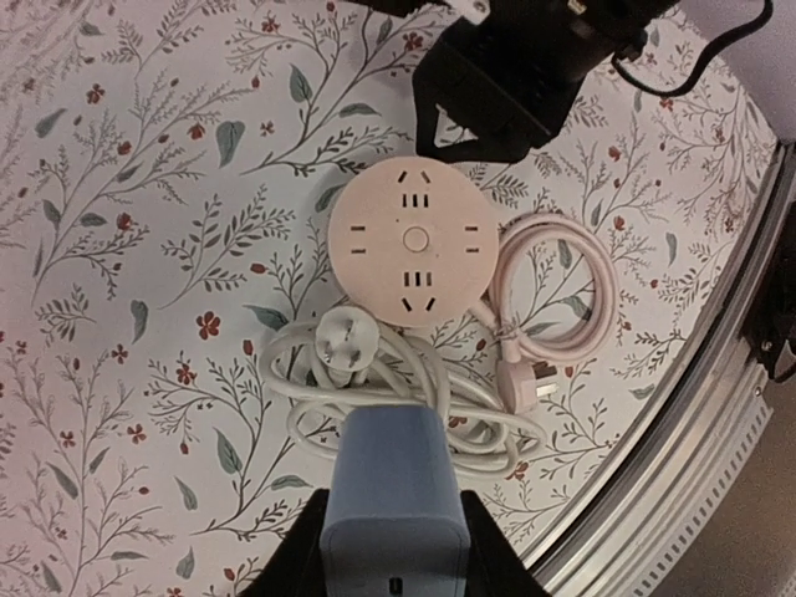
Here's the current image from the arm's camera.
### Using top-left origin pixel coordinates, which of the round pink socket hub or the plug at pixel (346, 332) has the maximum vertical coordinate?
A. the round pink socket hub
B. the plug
B

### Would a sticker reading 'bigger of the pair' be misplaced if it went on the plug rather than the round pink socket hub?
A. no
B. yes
B

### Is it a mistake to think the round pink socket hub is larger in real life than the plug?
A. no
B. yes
A

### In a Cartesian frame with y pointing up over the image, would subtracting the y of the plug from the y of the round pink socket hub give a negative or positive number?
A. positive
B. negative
A

